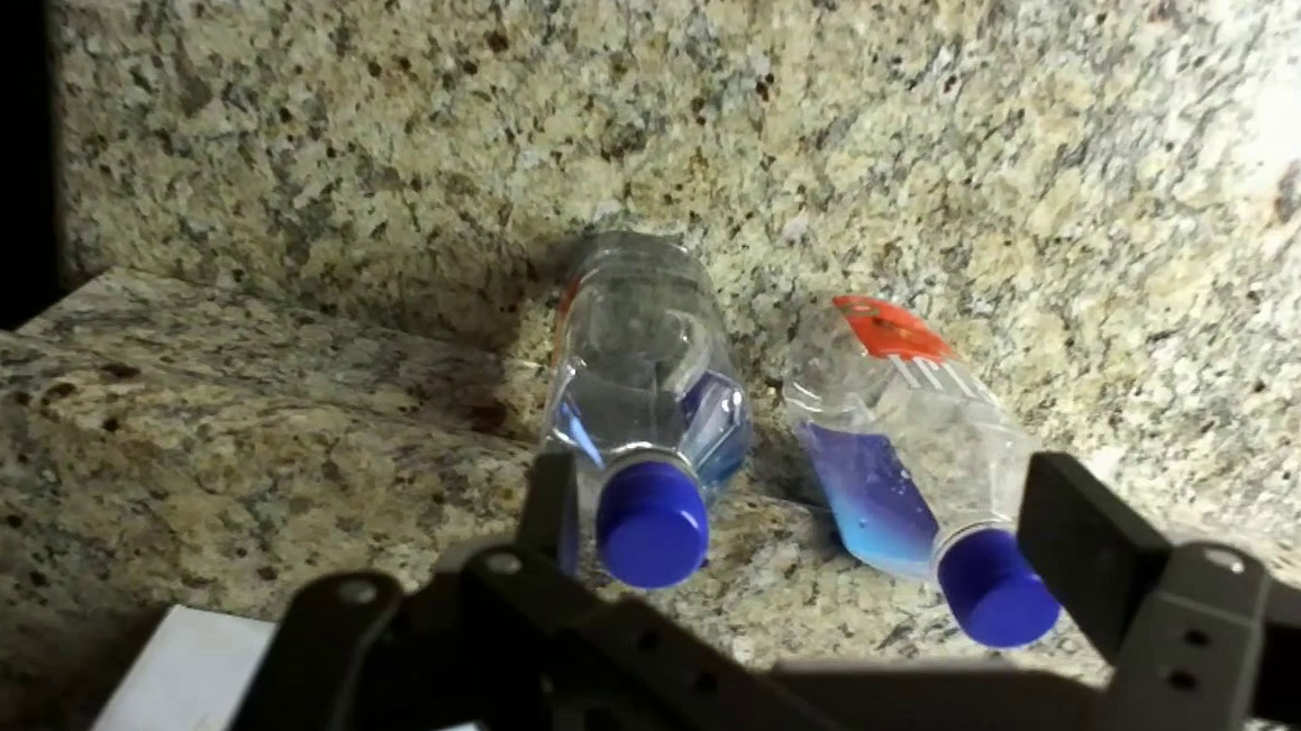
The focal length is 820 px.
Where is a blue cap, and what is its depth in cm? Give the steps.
Position in the image: (653, 509)
Endpoints: (652, 462), (652, 587)
Size in pixels = 587 − 462 = 125 px
True size ≈ 3.3 cm
Distance from the camera = focal length × true size / size in pixels = 820 × 3.3 / 125 = 21.6 cm
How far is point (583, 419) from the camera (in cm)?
23.9
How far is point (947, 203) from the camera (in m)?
0.359
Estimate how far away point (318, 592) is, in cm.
10.7
